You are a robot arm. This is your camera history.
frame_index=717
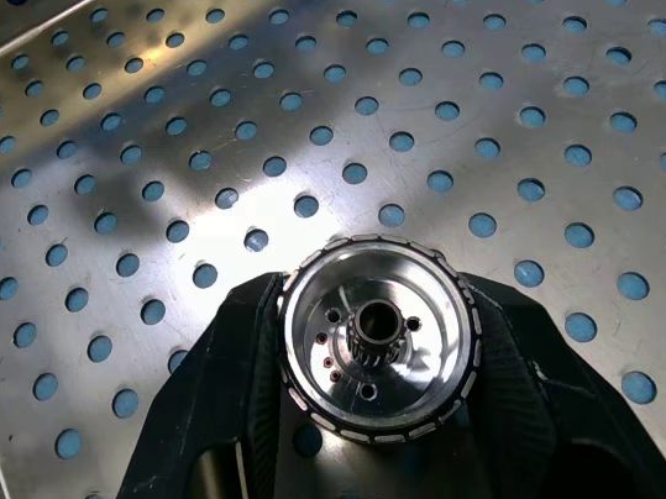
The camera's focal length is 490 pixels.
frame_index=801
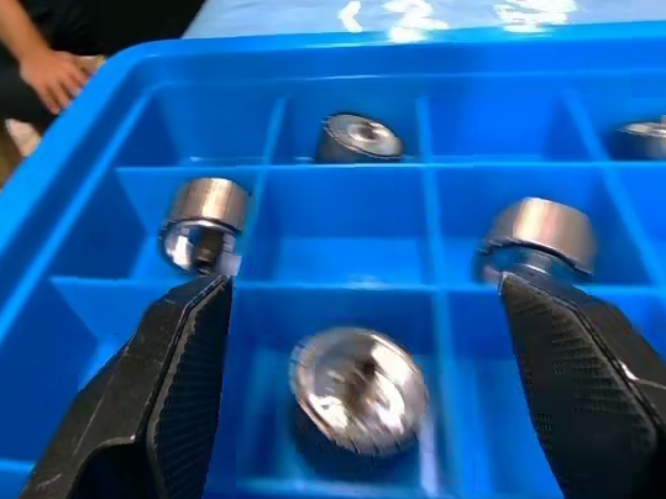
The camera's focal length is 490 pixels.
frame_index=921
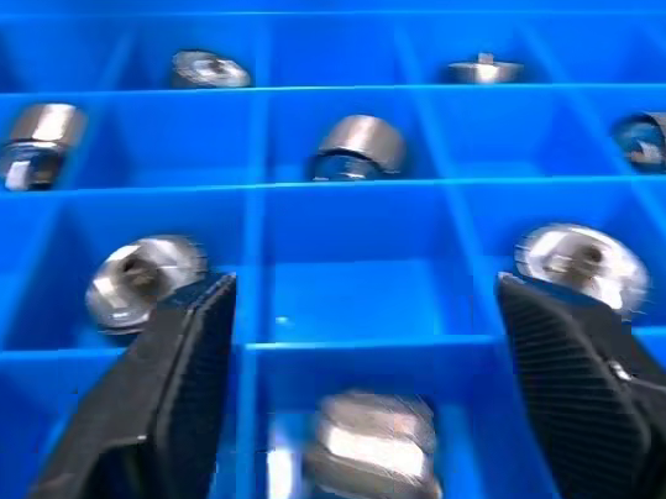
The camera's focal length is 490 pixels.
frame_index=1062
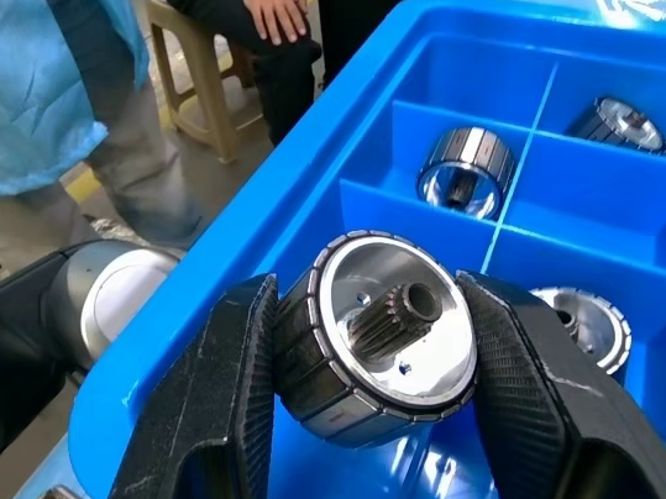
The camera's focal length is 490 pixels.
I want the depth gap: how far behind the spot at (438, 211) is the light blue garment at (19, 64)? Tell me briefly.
The gap is 0.318 m.
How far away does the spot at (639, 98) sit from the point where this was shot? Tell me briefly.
0.201 m, roughly.
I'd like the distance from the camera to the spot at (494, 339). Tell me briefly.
I'd say 0.081 m.
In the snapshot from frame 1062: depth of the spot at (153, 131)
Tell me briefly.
That's 0.802 m.
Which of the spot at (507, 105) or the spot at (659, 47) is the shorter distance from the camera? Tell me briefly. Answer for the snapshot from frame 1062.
The spot at (659, 47).
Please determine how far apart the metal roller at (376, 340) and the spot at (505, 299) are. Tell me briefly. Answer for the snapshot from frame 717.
roughly 0.023 m
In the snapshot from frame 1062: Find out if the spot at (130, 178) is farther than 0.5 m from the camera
Yes
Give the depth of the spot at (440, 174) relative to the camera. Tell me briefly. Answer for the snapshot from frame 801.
I'd say 0.157 m.
